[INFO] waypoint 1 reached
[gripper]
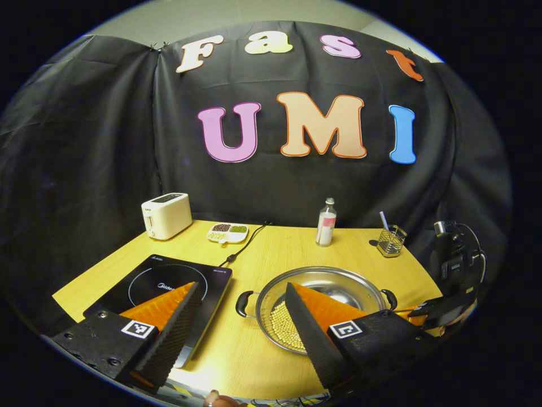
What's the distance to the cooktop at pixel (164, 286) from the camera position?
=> Around 12.6 inches.
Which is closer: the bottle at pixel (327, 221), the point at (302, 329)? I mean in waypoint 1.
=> The point at (302, 329) is the nearer one.
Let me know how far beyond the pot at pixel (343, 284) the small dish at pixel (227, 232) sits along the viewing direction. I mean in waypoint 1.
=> About 13.2 inches.
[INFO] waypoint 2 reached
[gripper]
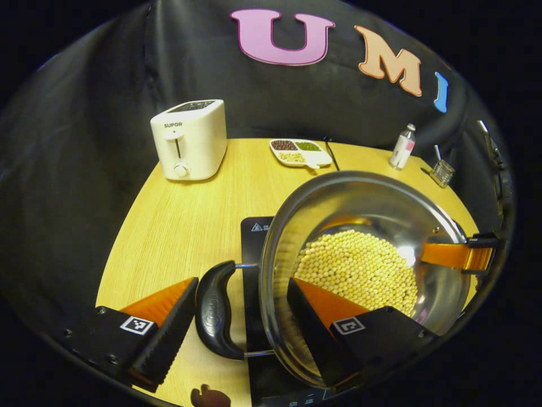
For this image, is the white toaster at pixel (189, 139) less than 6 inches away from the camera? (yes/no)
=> No.
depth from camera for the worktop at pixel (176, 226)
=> The camera is 10.5 inches from the worktop at pixel (176, 226).
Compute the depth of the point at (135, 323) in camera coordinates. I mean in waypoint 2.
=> Close to 2.0 inches.
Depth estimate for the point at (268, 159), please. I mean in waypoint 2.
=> Estimated at 18.0 inches.
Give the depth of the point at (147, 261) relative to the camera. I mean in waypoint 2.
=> Estimated at 8.2 inches.
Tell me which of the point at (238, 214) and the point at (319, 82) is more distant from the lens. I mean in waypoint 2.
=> It's the point at (319, 82).
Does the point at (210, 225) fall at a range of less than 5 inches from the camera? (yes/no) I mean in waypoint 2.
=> No.
